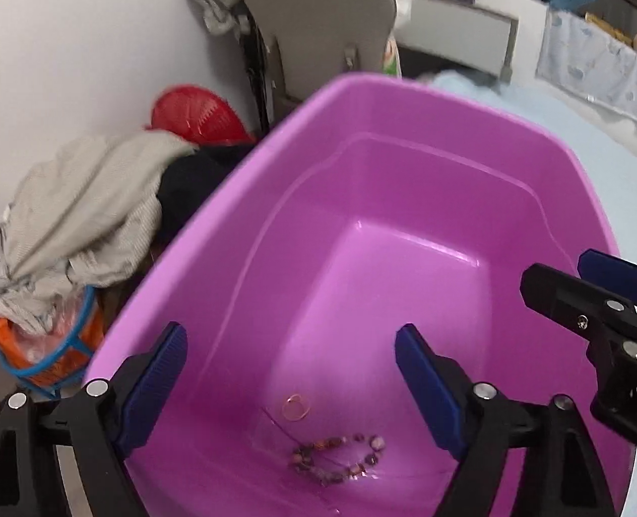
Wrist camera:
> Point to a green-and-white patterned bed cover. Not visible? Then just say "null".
null
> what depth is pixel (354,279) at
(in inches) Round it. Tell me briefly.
The depth is 13 inches.
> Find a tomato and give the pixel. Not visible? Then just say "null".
null
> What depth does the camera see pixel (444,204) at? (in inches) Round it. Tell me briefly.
I'd say 13 inches.
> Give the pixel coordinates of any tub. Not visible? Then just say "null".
(392,119)
